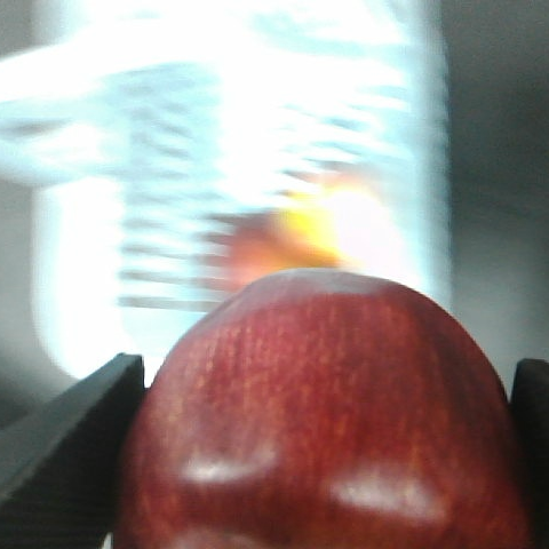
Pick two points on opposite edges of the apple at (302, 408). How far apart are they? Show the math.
Physical size ≈ 6.9 cm
Edges: (140, 408), (508, 408)
Size in pixels = 508 - 140 = 368 px
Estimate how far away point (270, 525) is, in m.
0.081
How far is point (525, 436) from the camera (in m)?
0.112
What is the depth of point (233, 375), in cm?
9.5
